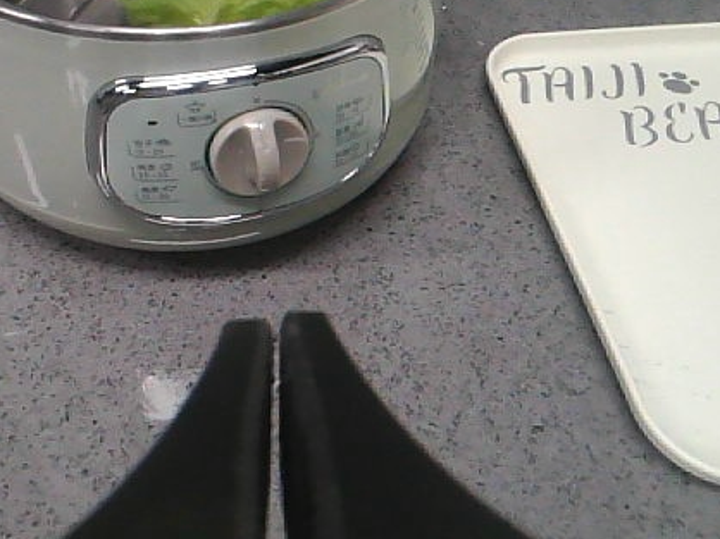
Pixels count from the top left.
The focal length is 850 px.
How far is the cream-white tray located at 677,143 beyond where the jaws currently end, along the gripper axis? 308 millimetres
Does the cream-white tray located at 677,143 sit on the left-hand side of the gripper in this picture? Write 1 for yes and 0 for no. 0
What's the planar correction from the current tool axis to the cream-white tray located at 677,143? 214 millimetres right, 83 millimetres down
